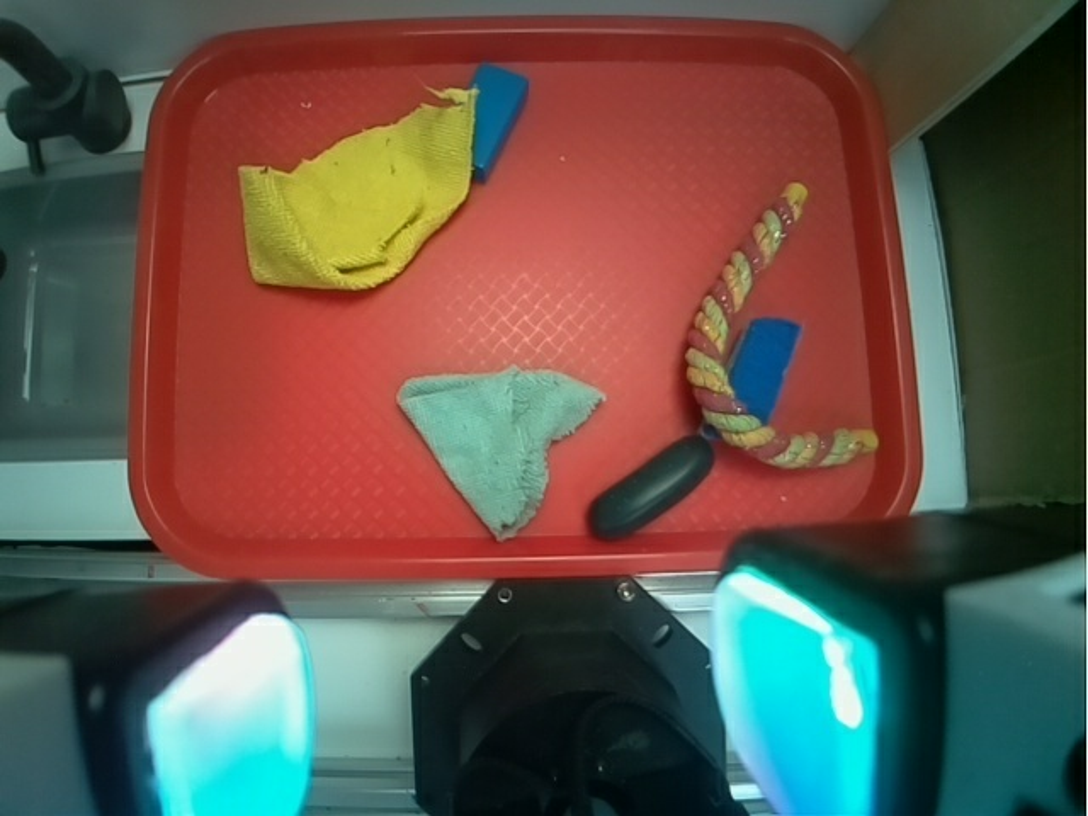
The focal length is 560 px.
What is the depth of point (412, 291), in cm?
29.1
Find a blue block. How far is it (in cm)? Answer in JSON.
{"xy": [497, 118], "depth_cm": 29.1}
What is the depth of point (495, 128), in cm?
29.1
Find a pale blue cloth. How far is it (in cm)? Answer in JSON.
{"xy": [500, 436], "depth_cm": 27.5}
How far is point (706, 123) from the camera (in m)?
0.303
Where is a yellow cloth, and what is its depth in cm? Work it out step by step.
Position in the image: (347, 215)
Edge pixels: (247, 251), (471, 161)
Size in pixels = sqrt((471 - 247)^2 + (251 - 161)^2) = 241 px
Actual size: about 12.5 cm
Distance = focal length * actual size / size in pixels = 560 * 12.5 / 241 = 29.0 cm
